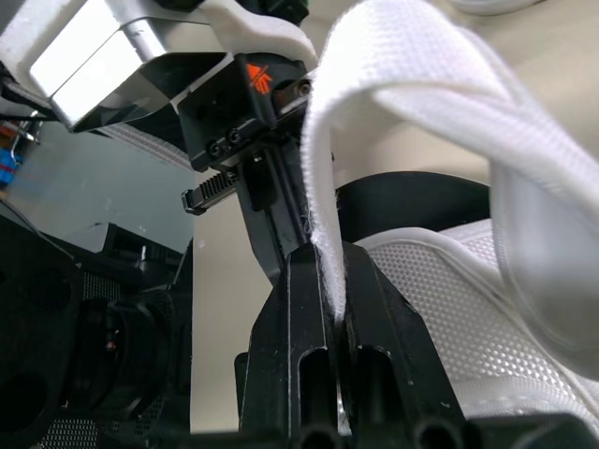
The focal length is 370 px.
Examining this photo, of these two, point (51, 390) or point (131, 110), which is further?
point (51, 390)

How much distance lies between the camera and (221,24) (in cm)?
11.1

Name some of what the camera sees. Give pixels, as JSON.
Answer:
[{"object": "fuzzy white strap", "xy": [402, 104]}]

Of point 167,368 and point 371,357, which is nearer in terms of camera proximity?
point 371,357

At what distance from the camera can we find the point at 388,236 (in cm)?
11.7

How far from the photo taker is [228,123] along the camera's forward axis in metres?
0.13

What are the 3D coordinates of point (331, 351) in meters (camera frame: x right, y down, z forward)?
(0.005, 0.021, 0.062)

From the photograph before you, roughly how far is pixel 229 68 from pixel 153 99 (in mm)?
28

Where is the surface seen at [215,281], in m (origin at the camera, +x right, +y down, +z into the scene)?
(-0.053, 0.033, 0.230)

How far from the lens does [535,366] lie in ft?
0.28

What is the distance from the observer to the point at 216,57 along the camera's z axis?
109 mm

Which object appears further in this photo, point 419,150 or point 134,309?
point 134,309

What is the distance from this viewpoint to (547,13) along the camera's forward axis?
6.13 inches

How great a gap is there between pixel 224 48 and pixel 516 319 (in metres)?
0.12

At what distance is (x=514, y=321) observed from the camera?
3.51 inches

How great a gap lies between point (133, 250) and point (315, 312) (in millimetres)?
626

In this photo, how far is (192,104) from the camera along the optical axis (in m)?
0.13

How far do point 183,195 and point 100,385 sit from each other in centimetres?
19.1
